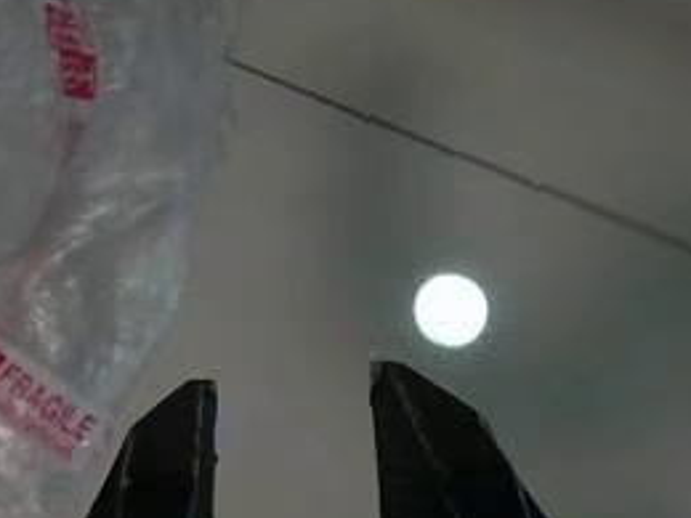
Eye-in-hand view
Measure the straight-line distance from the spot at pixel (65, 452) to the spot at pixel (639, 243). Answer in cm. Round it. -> 43 cm
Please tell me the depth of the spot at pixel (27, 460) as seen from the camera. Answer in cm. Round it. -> 68 cm or so.
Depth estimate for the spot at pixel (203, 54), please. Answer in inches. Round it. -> 30 in or so.
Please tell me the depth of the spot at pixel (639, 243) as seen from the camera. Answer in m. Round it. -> Its depth is about 0.81 m.
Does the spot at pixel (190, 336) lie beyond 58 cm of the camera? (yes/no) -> Yes
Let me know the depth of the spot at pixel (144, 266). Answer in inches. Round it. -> About 28 in from the camera.
